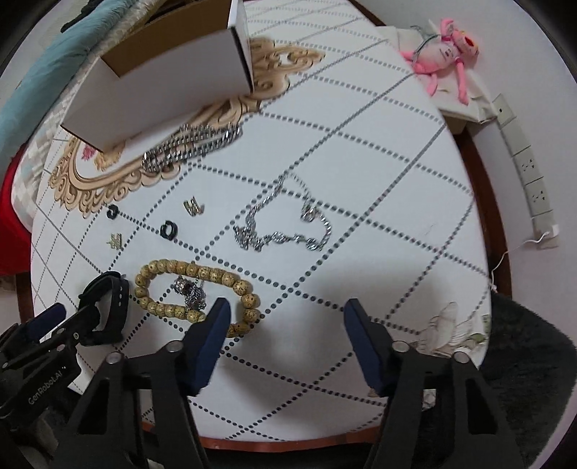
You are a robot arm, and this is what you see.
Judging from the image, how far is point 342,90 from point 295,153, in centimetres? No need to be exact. Roughly 8 centimetres in a straight line.
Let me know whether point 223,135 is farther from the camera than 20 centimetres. No.
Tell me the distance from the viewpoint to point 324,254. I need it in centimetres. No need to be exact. The depth is 13 centimetres.
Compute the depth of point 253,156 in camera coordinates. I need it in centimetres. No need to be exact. About 15 centimetres.
